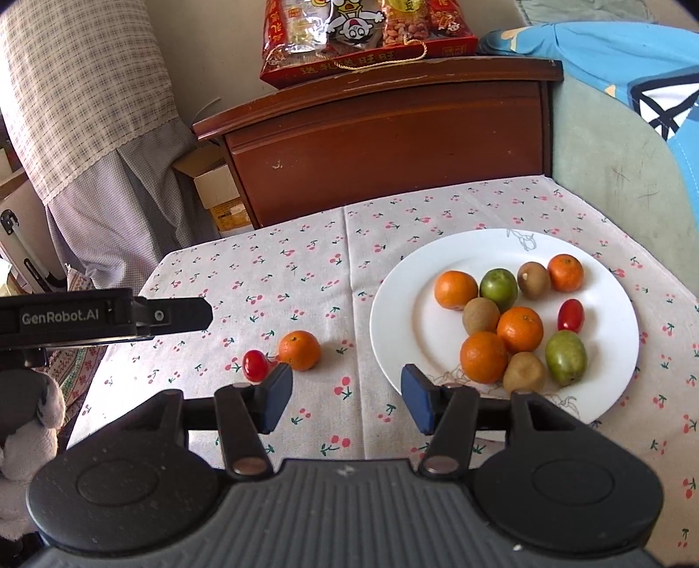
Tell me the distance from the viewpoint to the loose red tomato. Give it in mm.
Around 228mm.
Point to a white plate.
(402,315)
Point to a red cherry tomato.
(570,316)
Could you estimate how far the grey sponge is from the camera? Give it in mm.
I don't see the grey sponge anywhere in the frame.
